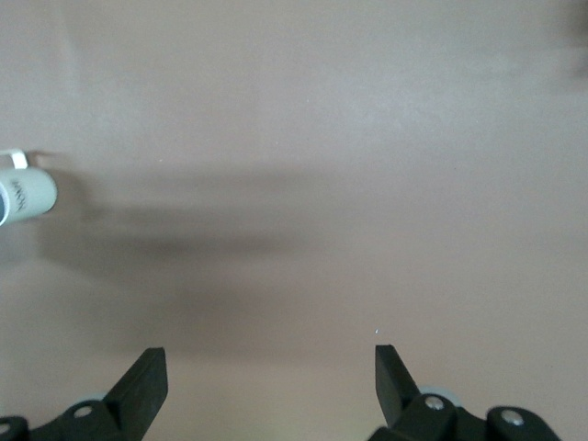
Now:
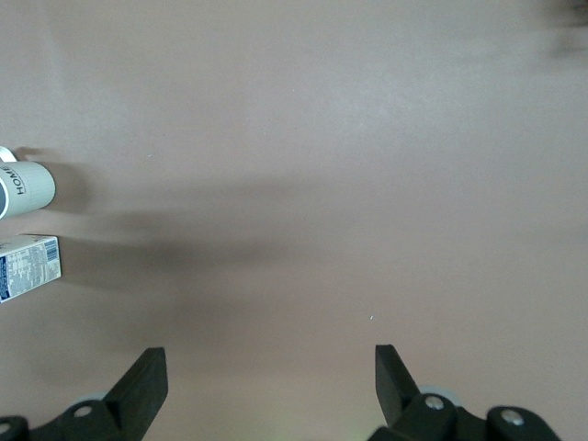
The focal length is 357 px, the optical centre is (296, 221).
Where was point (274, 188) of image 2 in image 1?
[284, 198]
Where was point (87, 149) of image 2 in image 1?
[99, 151]
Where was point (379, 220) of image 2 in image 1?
[389, 235]
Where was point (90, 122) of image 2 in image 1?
[103, 125]
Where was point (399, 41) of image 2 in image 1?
[417, 55]
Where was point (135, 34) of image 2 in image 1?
[151, 38]
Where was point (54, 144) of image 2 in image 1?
[67, 145]
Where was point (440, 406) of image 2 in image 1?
on the gripper
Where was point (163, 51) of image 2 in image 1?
[177, 57]
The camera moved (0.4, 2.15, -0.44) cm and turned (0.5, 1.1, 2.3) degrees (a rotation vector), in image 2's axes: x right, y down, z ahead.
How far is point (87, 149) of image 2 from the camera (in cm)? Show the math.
In image 1: (99, 151)
Lens distortion: small
Without the rotation = (99, 151) rotated by (-0.5, -1.1, -2.3) degrees = (88, 162)
Shift in y = 162 − 149 = 13 px
Pixels from centre = 162 − 221 = -59 px
Depth = (focal length × move down − pixels from centre × move ahead) / shift = (357 × 2.15 − (-59) × (-0.44)) / 13 = (767.55 − 25.96) / 13 = 741.59 / 13 = 57.0 cm
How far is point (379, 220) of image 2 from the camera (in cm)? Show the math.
In image 1: (389, 235)
Lens distortion: small
Without the rotation = (389, 235) rotated by (-0.5, -1.1, -2.3) degrees = (382, 234)
Shift in y = 234 − 220 = 14 px
Pixels from centre = 234 − 221 = 13 px
Depth = (focal length × move down − pixels from centre × move ahead) / shift = (357 × 2.15 − 13 × (-0.44)) / 14 = (767.55 − (-5.72)) / 14 = 773.27 / 14 = 55.2 cm
